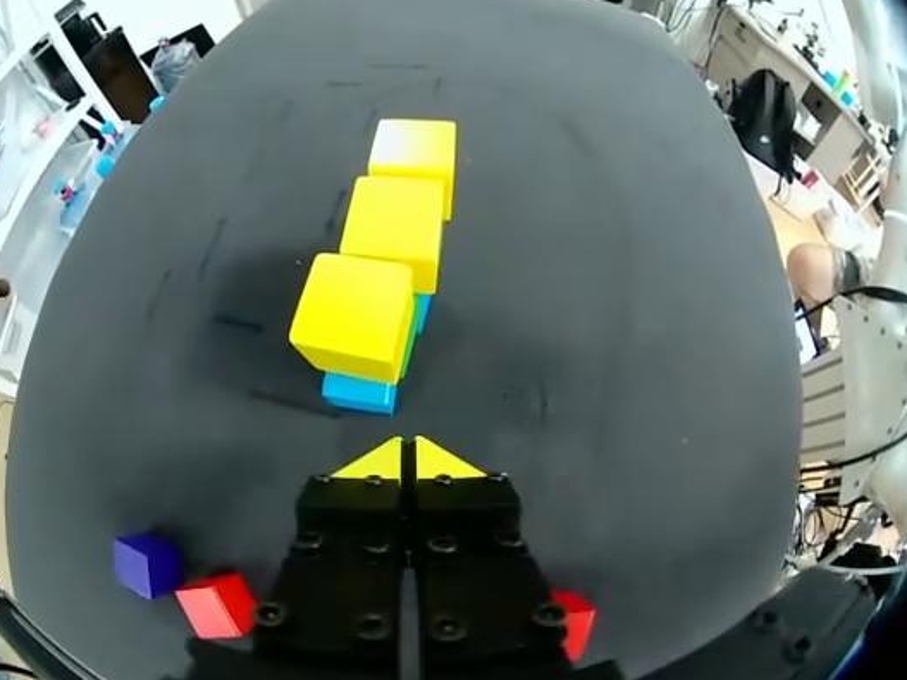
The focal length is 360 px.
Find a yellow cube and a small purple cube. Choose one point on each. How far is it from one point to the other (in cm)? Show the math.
Yellow cube: at (412, 148), depth ≈ 12.4 cm
Small purple cube: at (147, 562), depth ≈ 11.6 cm
Offset across the image ≈ 23.8 cm
Depth offset = 12.4 - 11.6 = 0.8 cm
Total distance = √(offset across the image² + depth offset²) = √(23.8² + 0.8²) = 23.8 cm
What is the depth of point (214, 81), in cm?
32.3
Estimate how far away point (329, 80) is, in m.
0.29
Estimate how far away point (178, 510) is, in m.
0.15
